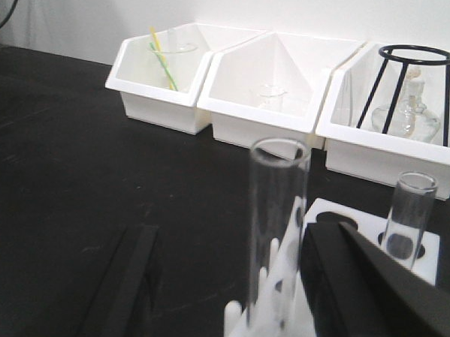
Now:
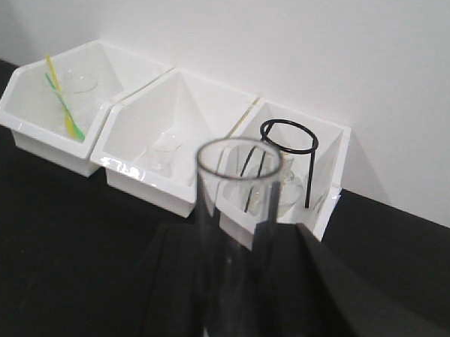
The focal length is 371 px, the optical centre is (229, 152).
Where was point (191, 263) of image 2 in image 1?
on the gripper
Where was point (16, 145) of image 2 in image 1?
[127, 114]
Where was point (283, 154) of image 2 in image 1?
[411, 74]
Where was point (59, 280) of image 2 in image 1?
[177, 210]
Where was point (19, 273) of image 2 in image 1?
[137, 205]
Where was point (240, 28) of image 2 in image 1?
out of view
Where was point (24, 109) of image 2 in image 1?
[132, 77]
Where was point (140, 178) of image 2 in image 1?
[249, 116]
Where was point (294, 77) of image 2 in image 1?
[407, 8]
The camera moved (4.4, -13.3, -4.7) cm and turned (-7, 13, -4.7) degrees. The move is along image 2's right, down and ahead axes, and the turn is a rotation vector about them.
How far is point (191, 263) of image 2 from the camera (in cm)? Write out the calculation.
Match in image 1: it moves with the camera, so can't triangulate
Depth by eye ≈ 9.7 cm
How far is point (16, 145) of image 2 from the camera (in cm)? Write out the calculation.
Match in image 1: (127, 114)
Lens distortion: small
Without the rotation = (127, 114) rotated by (7, -13, 4.7) degrees = (31, 48)
Shift in y = 48 - 145 = -97 px
Pixels from centre = 48 - 152 = -104 px
Depth = (focal length × move down - pixels from centre × move ahead) / shift = (371 × (-13.3) - (-104) × (-4.7)) / (-97) = (-4934.3 - 488.8) / (-97) = -5423.1 / (-97) = 55.9 cm
